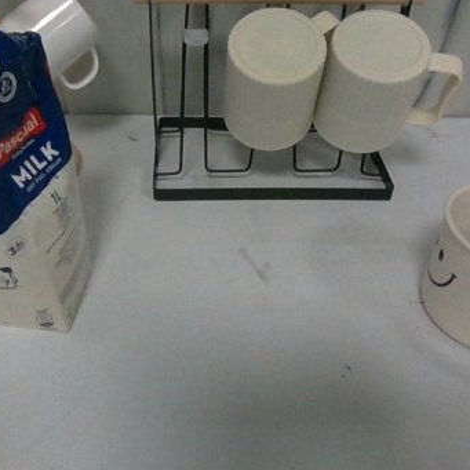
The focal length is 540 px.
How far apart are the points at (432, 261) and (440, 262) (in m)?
0.020
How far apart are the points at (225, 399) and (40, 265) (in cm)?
15.8
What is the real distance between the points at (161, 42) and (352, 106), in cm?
22.0
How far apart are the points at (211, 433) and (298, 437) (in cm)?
5.4
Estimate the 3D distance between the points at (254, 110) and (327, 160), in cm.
14.3
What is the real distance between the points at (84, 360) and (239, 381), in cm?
10.9
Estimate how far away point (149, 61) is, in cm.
53.5
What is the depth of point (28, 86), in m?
0.337
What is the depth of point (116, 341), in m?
0.375
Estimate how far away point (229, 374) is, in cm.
36.6
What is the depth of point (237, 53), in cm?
41.0
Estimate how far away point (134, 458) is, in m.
0.349
